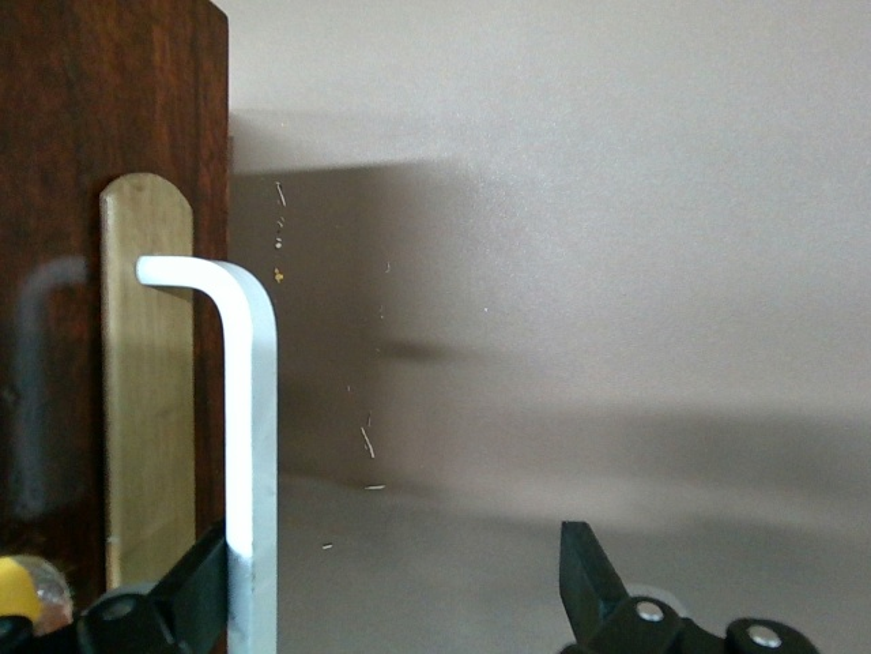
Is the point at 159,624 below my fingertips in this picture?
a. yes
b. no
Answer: a.
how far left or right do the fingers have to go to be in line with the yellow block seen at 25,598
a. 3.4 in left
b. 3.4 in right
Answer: a.
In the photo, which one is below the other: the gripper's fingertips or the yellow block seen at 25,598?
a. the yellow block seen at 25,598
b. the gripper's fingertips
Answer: a.
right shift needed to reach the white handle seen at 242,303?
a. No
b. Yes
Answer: a.
